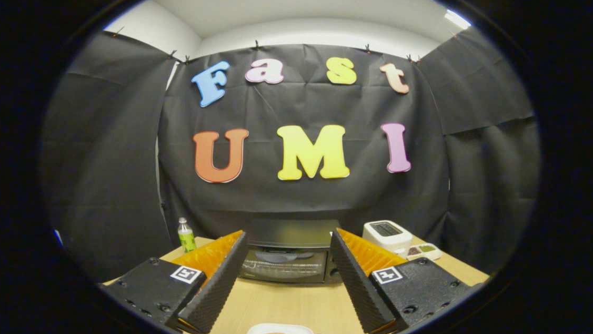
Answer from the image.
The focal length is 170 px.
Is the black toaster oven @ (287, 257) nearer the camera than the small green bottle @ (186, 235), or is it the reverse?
the black toaster oven

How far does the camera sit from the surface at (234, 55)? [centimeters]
It's about 95.2 centimeters away.

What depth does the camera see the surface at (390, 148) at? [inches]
32.2 inches, roughly.

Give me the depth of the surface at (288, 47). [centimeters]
Around 96.1 centimeters.

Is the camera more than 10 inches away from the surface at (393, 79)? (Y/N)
Y.

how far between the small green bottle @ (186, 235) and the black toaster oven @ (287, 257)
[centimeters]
Estimated: 39.8 centimeters.

